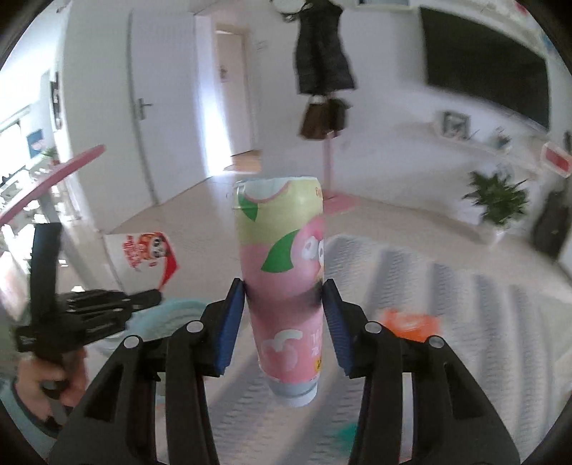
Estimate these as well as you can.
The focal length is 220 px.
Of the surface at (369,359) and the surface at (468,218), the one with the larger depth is the surface at (468,218).
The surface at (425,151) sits 1.22 m from the camera.
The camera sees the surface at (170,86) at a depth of 1.51 m.
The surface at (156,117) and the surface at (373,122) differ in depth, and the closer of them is the surface at (373,122).
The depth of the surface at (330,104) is 1.15 m.
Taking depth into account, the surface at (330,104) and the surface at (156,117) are 1.49 m apart.
